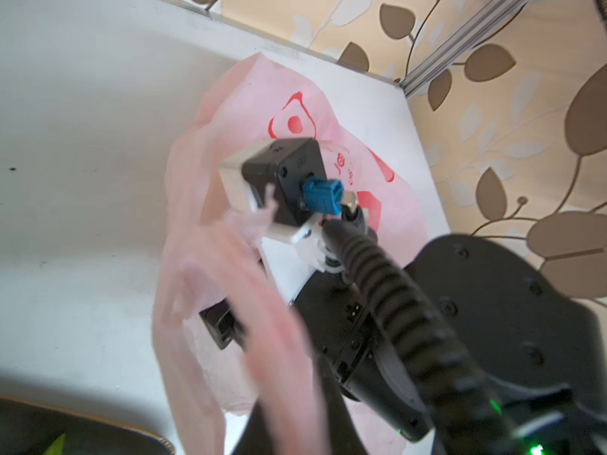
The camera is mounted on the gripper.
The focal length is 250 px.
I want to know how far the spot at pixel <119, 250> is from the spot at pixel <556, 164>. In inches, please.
27.9 in
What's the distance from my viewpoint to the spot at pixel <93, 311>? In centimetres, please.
21.4 cm
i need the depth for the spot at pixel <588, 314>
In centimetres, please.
9.5 cm
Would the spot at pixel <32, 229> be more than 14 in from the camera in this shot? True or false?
false
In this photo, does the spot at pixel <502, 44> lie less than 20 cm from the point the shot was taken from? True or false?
false
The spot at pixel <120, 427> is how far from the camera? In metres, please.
0.187 m
